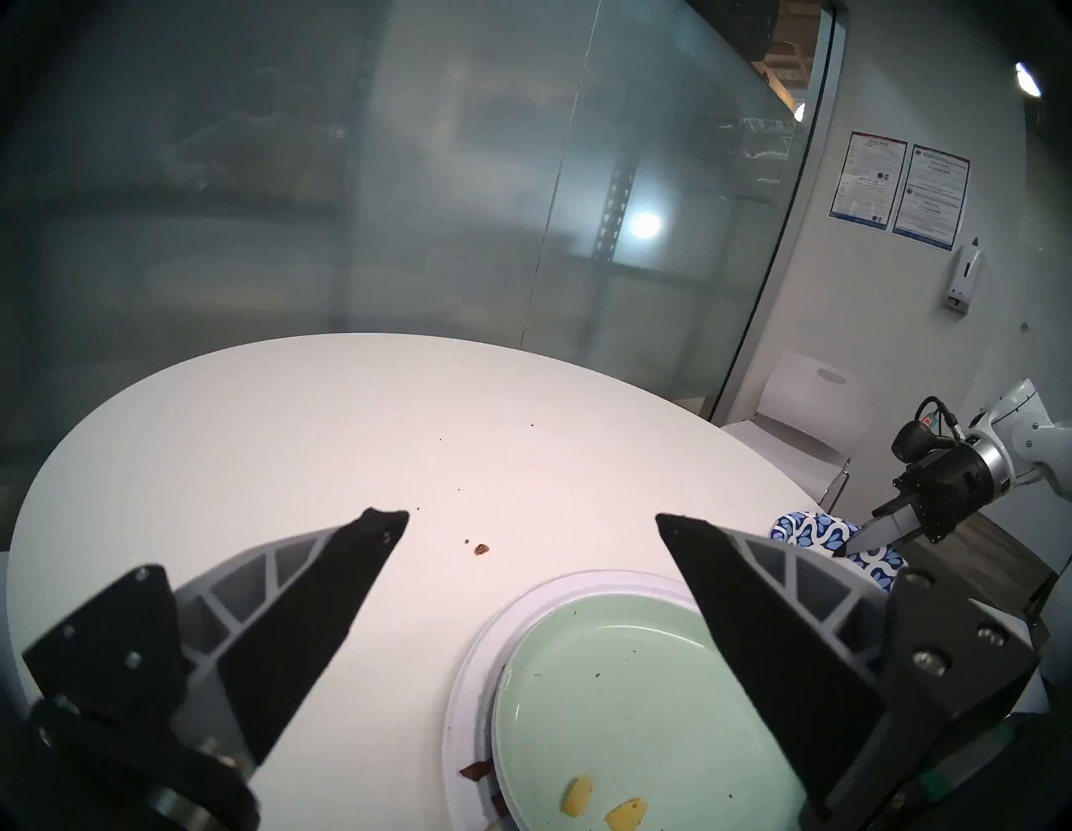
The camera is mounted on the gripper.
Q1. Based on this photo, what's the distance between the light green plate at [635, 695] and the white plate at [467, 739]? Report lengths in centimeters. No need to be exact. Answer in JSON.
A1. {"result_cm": 10}

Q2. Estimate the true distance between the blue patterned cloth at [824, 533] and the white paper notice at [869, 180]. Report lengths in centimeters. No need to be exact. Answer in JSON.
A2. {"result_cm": 192}

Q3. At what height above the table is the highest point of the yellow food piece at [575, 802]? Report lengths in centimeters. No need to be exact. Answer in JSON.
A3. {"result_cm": 2}

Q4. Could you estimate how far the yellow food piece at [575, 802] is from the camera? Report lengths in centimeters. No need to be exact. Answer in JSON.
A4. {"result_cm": 16}

